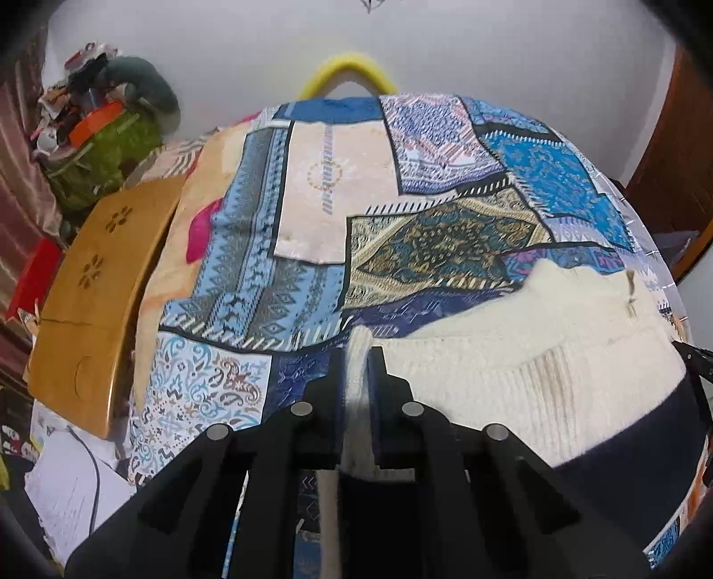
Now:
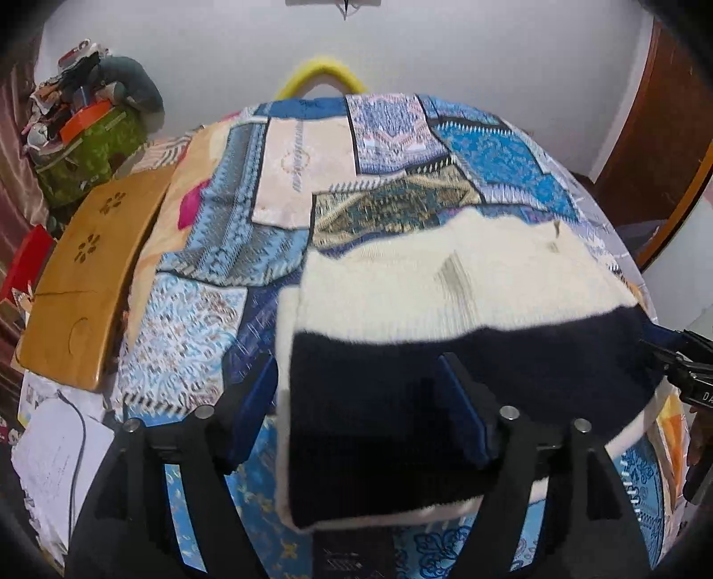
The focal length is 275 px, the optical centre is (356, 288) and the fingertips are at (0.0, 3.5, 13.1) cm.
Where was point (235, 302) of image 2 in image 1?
[256, 374]
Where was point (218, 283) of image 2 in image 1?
[234, 345]
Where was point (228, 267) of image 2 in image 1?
[246, 320]
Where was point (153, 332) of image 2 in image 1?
[161, 410]
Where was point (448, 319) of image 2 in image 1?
[545, 441]
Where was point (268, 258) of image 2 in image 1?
[295, 310]
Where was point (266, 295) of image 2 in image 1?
[296, 367]
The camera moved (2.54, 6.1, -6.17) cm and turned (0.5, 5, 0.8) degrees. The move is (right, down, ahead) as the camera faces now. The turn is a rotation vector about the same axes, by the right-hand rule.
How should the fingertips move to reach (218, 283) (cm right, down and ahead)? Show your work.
Same point in image 1: (234, 345)
Lens distortion: too large to triangulate
Depth by eye ≈ 27.6 cm
Right of the camera ≈ -15.3 cm
Down from the camera ≈ -0.6 cm
From the fingertips = (right, down, depth) − fingertips = (-15.3, -0.6, 27.6) − (0.0, 3.5, 13.1) = (-15.3, -4.1, 14.5) cm
Between the fingers? no
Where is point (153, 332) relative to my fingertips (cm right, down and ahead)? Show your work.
Same point in image 1: (161, 410)
Lens distortion: too large to triangulate
Depth by eye ≈ 21.3 cm
Right of the camera ≈ -19.9 cm
Down from the camera ≈ 4.4 cm
From the fingertips = (right, down, depth) − fingertips = (-19.9, 4.4, 21.3) − (0.0, 3.5, 13.1) = (-19.9, 0.9, 8.2) cm
Between the fingers? no
